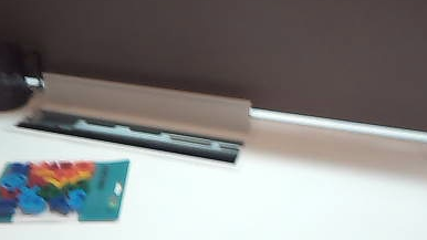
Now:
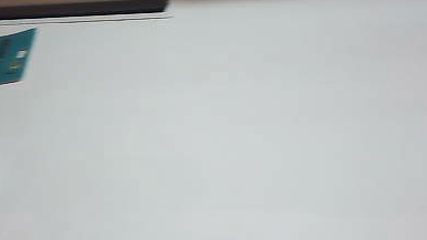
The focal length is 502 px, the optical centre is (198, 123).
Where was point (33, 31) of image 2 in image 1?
[128, 163]
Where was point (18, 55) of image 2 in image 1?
[115, 190]
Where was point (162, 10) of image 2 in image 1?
[235, 159]
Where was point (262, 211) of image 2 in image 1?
out of view
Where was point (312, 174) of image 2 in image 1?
out of view
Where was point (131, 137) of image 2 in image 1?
out of view
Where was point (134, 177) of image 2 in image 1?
out of view
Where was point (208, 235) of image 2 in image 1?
out of view
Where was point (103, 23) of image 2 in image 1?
[184, 165]
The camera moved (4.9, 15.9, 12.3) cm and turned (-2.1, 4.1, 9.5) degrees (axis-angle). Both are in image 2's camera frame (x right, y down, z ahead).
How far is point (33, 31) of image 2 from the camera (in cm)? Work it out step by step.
Match in image 1: (128, 163)
Lens distortion: small
Without the rotation = (128, 163) rotated by (2.1, -4.1, -9.5) degrees = (98, 159)
Shift in y = 159 - 31 = 128 px
Pixels from centre = 159 - 123 = 36 px
Depth = (focal length * move down - pixels from centre * move ahead) / shift = (502 * 15.9 - 36 * 12.3) / 128 = (7981.8 - 442.8) / 128 = 7539 / 128 = 58.9 cm
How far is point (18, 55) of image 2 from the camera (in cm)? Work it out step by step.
Match in image 1: (115, 190)
Lens distortion: small
Without the rotation = (115, 190) rotated by (2.1, -4.1, -9.5) degrees = (89, 188)
Shift in y = 188 - 55 = 133 px
Pixels from centre = 188 - 123 = 65 px
Depth = (focal length * move down - pixels from centre * move ahead) / shift = (502 * 15.9 - 65 * 12.3) / 133 = (7981.8 - 799.5) / 133 = 7182.3 / 133 = 54.0 cm
